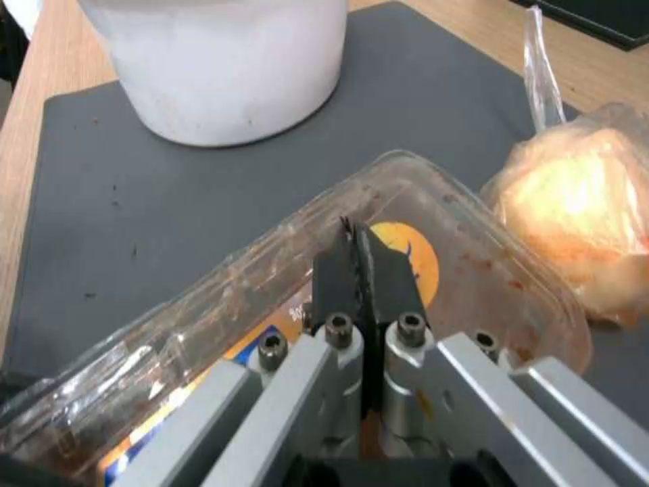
Are the camera and the spot at pixel (182, 123) separated by more than 20 centimetres? Answer: yep
How far does the camera sit from the spot at pixel (351, 354)? Answer: The camera is separated from the spot at pixel (351, 354) by 9.1 centimetres.
What's the camera depth reading for the spot at pixel (630, 47)? Answer: The camera's distance to the spot at pixel (630, 47) comes out to 29.2 centimetres.
how far away is the spot at pixel (398, 158) from the camera in this shot Answer: In this image, the depth of the spot at pixel (398, 158) is roughly 21.1 centimetres.
Distance of the spot at pixel (383, 145) from the lens? Answer: Relative to the camera, the spot at pixel (383, 145) sits at a depth of 23.6 centimetres.
